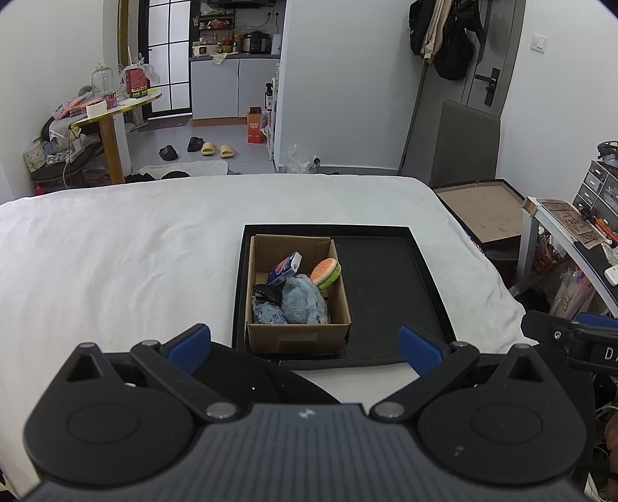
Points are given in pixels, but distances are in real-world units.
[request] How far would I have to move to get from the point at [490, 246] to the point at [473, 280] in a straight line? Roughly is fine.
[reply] Estimated: 21 cm.
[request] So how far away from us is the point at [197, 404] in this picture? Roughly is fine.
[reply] Depth: 6 cm.
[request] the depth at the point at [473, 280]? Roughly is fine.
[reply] Maybe 60 cm.
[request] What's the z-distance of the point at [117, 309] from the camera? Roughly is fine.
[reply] About 47 cm.
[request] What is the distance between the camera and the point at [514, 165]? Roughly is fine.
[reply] Close to 95 cm.
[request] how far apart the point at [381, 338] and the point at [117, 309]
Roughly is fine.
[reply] 50 cm
